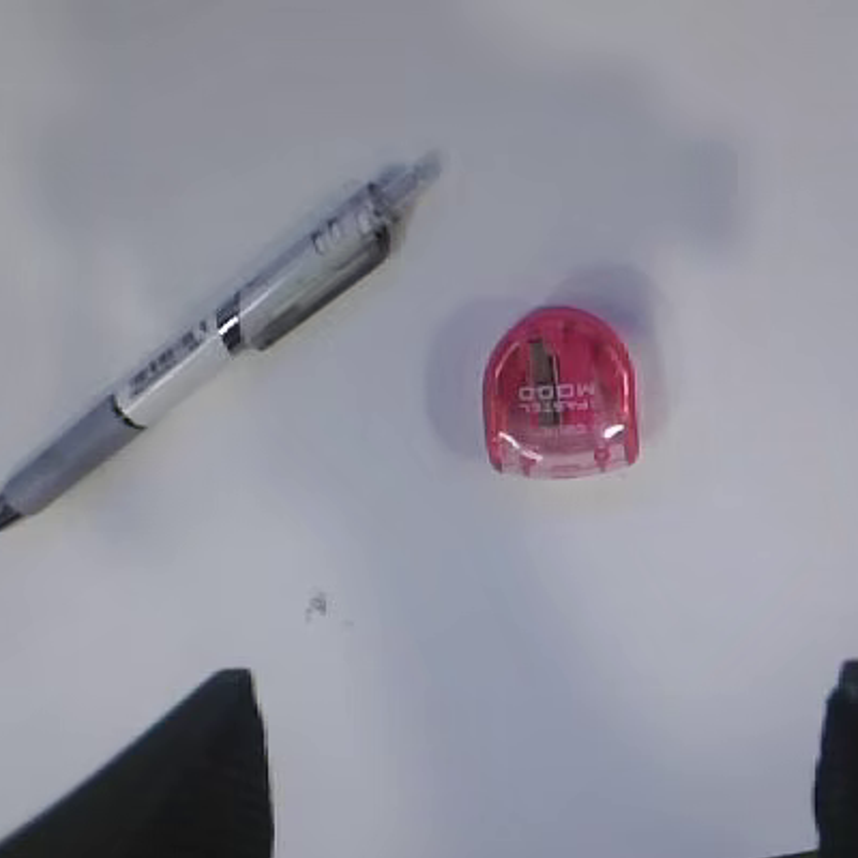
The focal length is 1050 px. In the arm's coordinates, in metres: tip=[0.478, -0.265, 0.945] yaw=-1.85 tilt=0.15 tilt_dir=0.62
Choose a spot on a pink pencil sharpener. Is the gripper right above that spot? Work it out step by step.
Pink pencil sharpener: at (558, 395)
Spot straight below the gripper: (592, 402)
Error right in the picture ≈ -0.008 m
Error up in the picture ≈ 0.002 m
Picture right, in the arm's axes = (cos(yaw), sin(yaw)) = (cos(-1.85), sin(-1.85)) = (-0.276, -0.961)
Picture up, in the arm's axes = (-sin(yaw), cos(yaw)) = (0.961, -0.276)
Move = error right × picture right + error up × picture up = -0.008 × (-0.276, -0.961) + 0.002 × (0.961, -0.276) = (0.004, 0.007) m
Goal = tip + move = (0.478, -0.265) + (0.004, 0.007) = (0.482, -0.258) m
Length of the move = √(0.004² + 0.007²) = 0.008 m
Lined up (within 0.02 m)? 0.008 < 0.02, so yes
